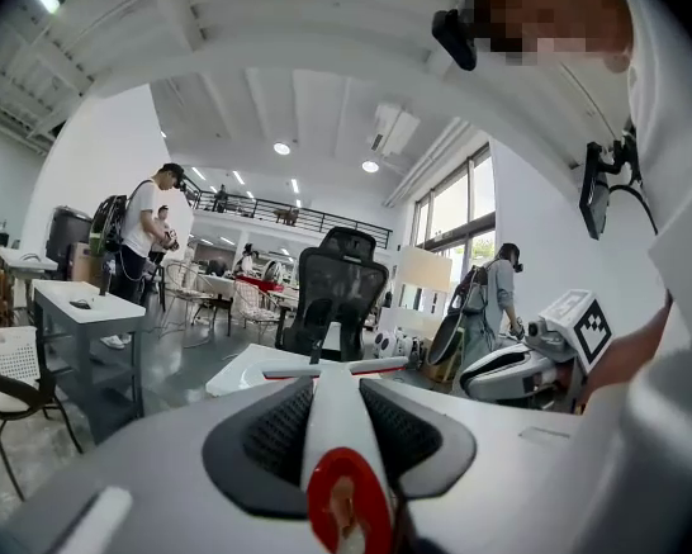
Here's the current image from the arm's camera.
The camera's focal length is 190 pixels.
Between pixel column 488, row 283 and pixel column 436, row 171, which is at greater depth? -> pixel column 436, row 171
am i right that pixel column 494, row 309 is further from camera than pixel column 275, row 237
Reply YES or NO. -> NO
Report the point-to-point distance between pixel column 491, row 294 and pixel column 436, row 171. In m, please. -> 4.74
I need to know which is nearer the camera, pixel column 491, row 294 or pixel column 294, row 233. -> pixel column 491, row 294
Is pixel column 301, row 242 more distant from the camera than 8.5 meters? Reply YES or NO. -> NO
